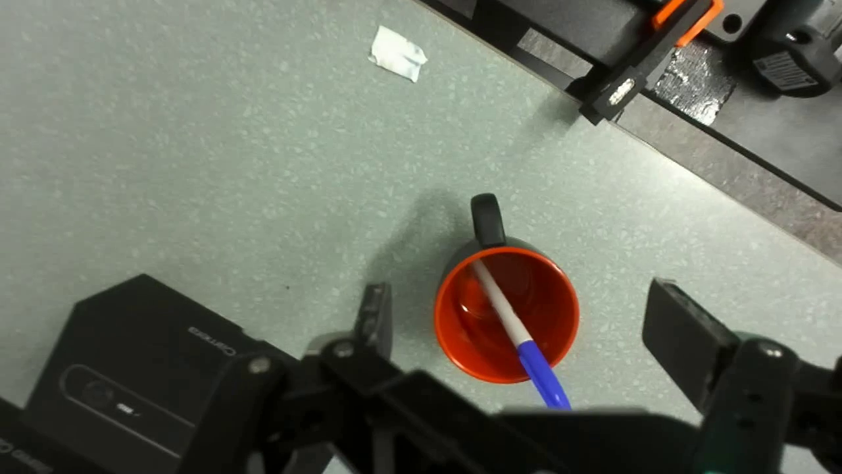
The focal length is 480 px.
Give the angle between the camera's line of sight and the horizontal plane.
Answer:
78 degrees
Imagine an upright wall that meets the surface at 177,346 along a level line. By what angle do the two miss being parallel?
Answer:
2 degrees
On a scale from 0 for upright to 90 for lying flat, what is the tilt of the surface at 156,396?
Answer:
81 degrees
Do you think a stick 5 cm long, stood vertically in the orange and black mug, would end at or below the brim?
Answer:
Yes
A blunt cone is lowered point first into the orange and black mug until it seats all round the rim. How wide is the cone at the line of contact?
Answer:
8 cm
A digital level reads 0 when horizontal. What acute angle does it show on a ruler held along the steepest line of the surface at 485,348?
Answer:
85 degrees
